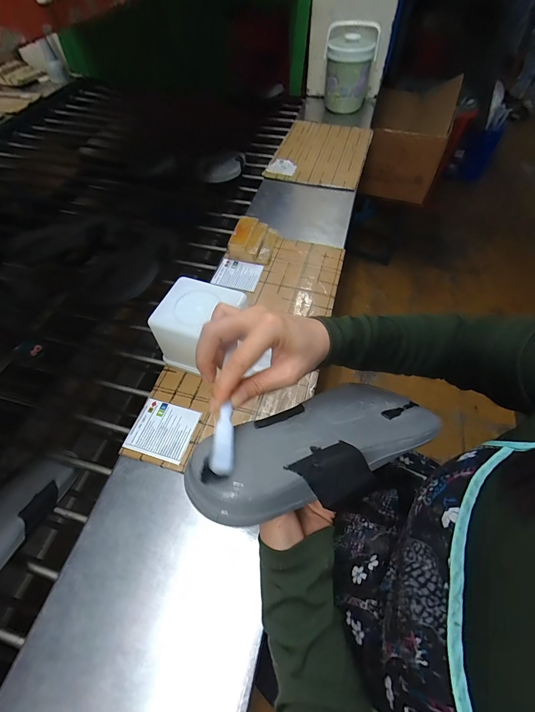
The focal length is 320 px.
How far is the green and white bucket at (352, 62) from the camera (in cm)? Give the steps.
Edges: (353, 20), (344, 115)
True span ≈ 28.7 cm
Apparent span = √((353 - 344)² + (115 - 20)²) = 95 px
Distance from the camera = focal length × true span / apparent span = 320 × 28.7 / 95 = 96.7 cm
